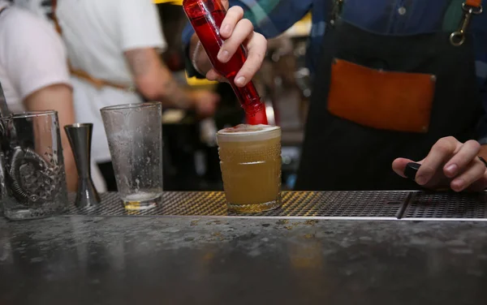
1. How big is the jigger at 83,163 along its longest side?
0.4 feet
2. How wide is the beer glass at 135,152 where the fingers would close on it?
0.3 feet
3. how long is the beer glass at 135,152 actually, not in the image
0.5 feet
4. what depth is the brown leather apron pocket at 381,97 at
4.9 feet
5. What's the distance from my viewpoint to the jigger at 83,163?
4.1 feet
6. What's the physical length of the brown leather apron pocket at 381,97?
0.6 feet
